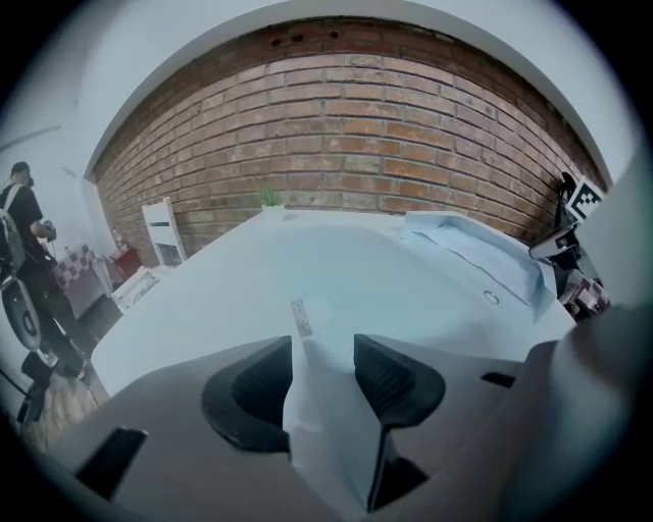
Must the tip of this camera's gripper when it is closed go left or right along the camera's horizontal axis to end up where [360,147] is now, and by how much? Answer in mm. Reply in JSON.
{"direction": "right", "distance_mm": 107}

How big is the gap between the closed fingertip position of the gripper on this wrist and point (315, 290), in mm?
82

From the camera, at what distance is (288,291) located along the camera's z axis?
0.186 m

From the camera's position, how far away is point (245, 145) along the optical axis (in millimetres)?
432

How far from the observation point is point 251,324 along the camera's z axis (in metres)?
0.148

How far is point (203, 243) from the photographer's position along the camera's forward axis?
2.263 feet

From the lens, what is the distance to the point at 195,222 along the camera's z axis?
62.8 cm

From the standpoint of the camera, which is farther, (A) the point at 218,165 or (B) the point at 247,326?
(A) the point at 218,165

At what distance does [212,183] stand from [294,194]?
1.201 feet

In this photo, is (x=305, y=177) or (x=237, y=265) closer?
(x=237, y=265)

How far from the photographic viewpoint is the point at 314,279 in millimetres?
202

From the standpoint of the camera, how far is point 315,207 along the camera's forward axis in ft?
1.730

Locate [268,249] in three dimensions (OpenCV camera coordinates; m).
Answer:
(-0.100, -0.023, 0.274)

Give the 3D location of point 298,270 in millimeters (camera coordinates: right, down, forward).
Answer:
(-36, 13, 221)

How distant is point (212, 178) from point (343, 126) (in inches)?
21.02

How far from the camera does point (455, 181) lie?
15.52 inches

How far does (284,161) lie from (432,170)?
1.605 feet

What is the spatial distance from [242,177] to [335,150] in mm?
350

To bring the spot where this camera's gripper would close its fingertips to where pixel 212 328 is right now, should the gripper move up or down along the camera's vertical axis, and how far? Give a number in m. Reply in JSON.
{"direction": "down", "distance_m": 0.021}

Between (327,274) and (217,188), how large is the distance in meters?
0.629

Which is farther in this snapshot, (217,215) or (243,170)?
(217,215)

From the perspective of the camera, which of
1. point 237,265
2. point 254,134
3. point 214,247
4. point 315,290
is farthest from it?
point 254,134

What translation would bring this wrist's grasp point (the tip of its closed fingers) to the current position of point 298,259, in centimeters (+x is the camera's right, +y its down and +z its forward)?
(-4.7, -5.7, 13.3)

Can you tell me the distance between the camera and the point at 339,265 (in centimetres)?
22.8

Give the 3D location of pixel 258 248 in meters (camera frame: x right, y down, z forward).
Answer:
(-0.122, -0.026, 0.279)

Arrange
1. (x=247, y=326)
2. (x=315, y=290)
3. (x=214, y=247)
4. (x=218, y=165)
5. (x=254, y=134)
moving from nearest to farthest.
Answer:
(x=247, y=326) < (x=315, y=290) < (x=214, y=247) < (x=254, y=134) < (x=218, y=165)

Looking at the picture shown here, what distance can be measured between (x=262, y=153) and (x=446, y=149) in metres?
0.609
